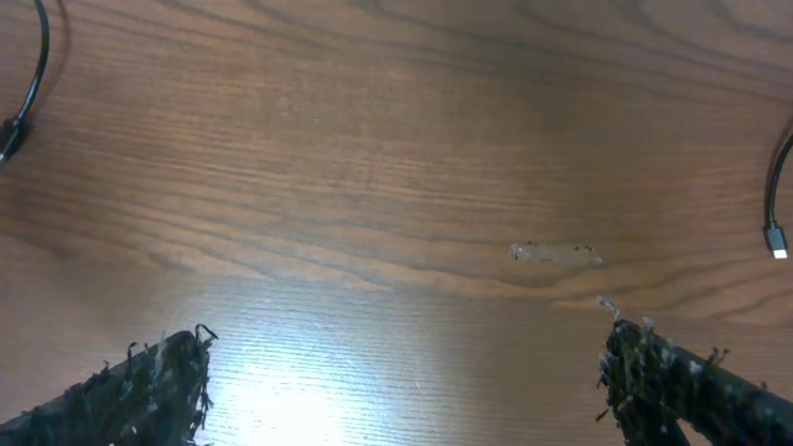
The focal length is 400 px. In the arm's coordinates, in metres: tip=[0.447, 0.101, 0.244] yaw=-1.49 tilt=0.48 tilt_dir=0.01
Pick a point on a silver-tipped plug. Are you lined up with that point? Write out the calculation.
Silver-tipped plug: at (777, 242)
Where the gripper would land: (382, 277)
Error right in the picture: about 0.346 m
Error up in the picture: about 0.033 m
Picture right, in the arm's axes = (cos(yaw), sin(yaw)) = (cos(-1.49), sin(-1.49)) = (0.081, -0.997)
Picture up, in the arm's axes = (-sin(yaw), cos(yaw)) = (0.997, 0.081)
Move = error right * picture right + error up * picture up = 0.346 * (0.081, -0.997) + 0.033 * (0.997, 0.081) = (0.061, -0.342) m
New position = tip + move = (0.447, 0.101) + (0.061, -0.342) = (0.508, -0.241) m
Length of the move = sqrt(0.061^2 + (-0.342)^2) = 0.347 m
Lined up (within 0.02 m)? 0.347 >= 0.02, so no
